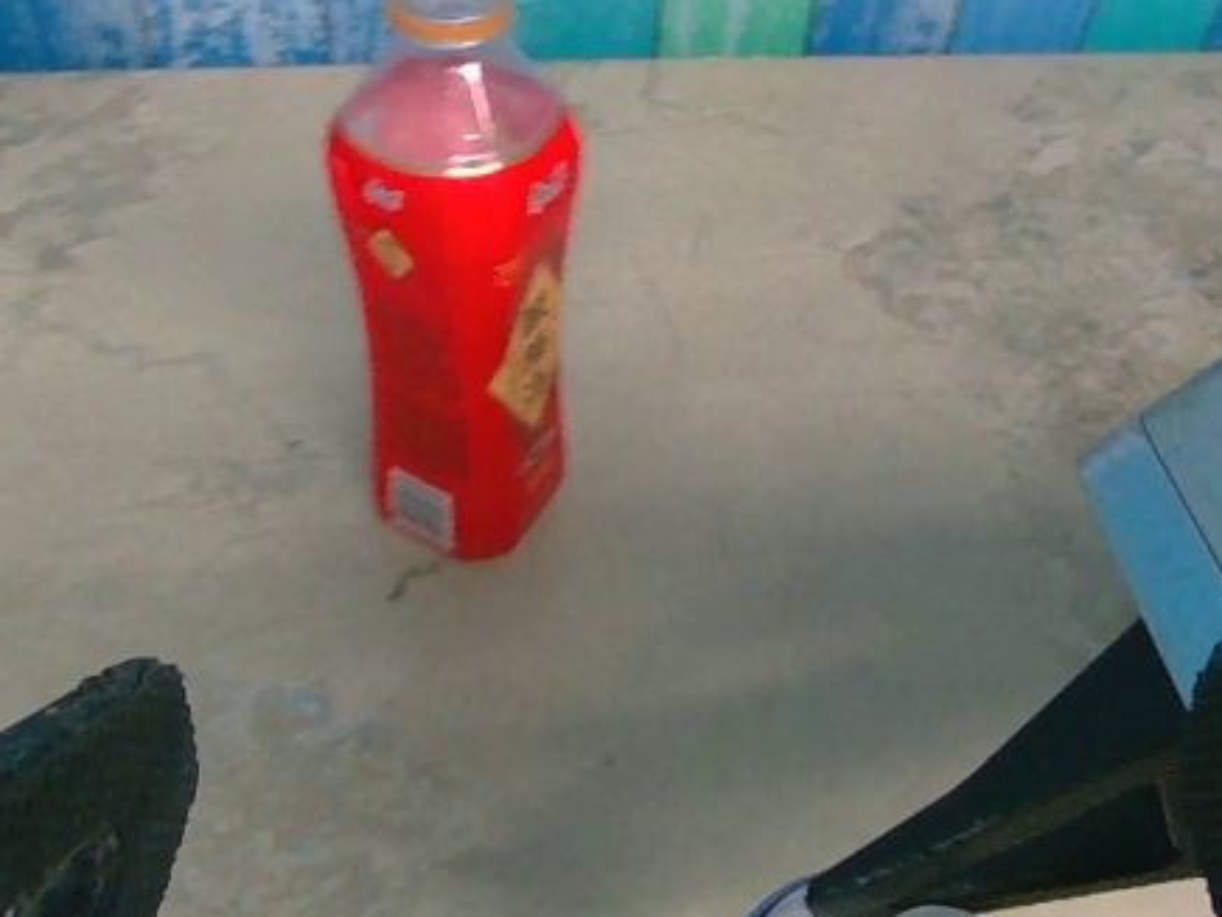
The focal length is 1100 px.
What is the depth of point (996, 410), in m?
0.472
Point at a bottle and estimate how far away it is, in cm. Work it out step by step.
Position in the image: (452, 155)
Opposite edges: (348, 246), (564, 246)
Span in the image = 564 - 348 = 216 px
True span: about 5.9 cm
Distance from the camera = focal length * true span / span in the image = 1100 * 5.9 / 216 = 30.0 cm
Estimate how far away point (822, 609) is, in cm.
39.5
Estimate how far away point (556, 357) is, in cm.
36.0
